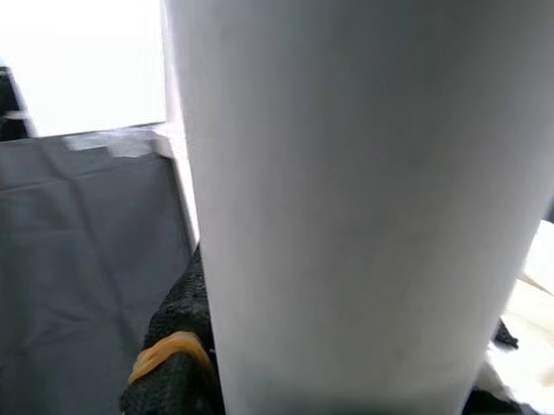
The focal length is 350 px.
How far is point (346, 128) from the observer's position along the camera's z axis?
39mm

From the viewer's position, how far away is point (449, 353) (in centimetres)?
5.8

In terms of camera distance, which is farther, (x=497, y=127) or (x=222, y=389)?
(x=222, y=389)

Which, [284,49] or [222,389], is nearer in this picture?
[284,49]

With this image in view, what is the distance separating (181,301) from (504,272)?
0.180ft

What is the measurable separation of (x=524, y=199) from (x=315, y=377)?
0.042 metres

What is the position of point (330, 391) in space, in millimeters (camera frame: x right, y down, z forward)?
(9, 32, 60)

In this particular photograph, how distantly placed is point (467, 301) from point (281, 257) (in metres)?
0.030

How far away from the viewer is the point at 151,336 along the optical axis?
0.063 metres

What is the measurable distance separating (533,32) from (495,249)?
2.8cm

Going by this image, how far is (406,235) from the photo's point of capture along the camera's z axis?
0.045m

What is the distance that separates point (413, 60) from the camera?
36mm

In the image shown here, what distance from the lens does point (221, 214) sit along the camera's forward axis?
2.08 inches

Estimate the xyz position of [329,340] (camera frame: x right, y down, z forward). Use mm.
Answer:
(8, 21, 54)

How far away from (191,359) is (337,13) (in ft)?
0.187

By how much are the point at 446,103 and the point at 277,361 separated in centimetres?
4.7

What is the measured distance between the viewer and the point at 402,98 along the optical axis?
0.123ft

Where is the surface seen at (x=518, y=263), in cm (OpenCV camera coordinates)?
(3.9, 0.9, 5.5)

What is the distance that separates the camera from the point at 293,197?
45 millimetres

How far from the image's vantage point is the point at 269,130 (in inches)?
1.66
